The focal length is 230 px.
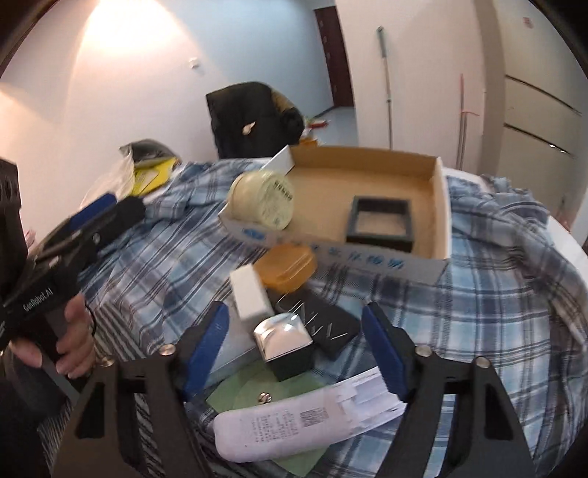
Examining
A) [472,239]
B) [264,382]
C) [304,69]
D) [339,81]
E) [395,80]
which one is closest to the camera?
[264,382]

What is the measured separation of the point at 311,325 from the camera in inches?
6.29

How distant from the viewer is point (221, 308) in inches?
3.98

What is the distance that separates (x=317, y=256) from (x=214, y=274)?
0.382ft

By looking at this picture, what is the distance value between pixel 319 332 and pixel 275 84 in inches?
119.22

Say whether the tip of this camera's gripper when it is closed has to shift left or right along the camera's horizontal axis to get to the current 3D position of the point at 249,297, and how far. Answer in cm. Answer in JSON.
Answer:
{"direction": "left", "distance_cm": 3.2}

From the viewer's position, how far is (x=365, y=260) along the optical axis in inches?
7.48

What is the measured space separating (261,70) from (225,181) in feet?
8.482

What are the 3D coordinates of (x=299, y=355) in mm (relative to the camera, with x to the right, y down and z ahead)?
(4, 69, 130)

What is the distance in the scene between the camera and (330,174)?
1.084ft

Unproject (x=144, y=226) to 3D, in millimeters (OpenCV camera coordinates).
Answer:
(-265, -34, 340)

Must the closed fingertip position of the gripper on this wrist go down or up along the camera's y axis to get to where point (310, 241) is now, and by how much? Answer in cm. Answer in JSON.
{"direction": "up", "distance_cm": 4.0}

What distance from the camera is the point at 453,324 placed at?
0.474 feet

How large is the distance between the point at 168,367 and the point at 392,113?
1.663 metres

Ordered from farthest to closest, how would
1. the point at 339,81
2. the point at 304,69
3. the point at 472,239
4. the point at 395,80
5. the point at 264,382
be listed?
the point at 339,81 > the point at 304,69 > the point at 395,80 > the point at 472,239 > the point at 264,382

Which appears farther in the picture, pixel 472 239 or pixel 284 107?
pixel 284 107

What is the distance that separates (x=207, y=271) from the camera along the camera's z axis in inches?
9.73

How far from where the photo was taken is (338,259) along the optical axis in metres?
0.205

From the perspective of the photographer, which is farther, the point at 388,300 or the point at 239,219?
the point at 239,219

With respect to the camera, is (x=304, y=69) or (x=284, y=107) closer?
(x=284, y=107)

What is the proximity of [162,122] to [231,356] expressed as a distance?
1.887 metres

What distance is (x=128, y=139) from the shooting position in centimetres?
117.2

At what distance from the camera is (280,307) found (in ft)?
0.575

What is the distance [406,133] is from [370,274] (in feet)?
4.977

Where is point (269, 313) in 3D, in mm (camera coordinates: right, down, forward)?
(-16, 46, 150)

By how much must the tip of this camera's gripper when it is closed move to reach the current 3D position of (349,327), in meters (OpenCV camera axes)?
(0.039, 0.022, 0.022)

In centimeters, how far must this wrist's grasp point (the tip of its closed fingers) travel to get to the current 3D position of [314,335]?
4.0
